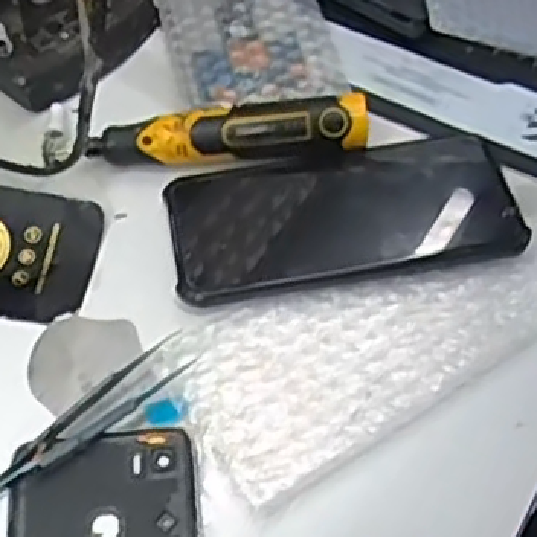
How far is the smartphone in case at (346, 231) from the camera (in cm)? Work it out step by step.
Edge pixels: (172, 247), (511, 192)
Physical size ≈ 16.4 cm
Size in pixels = √((511 - 172)² + (247 - 192)²) = 343 px
Focal length ≈ 920 px
Distance from the camera = focal length × physical size / size in pixels = 920 × 16.4 / 343 = 44.0 cm
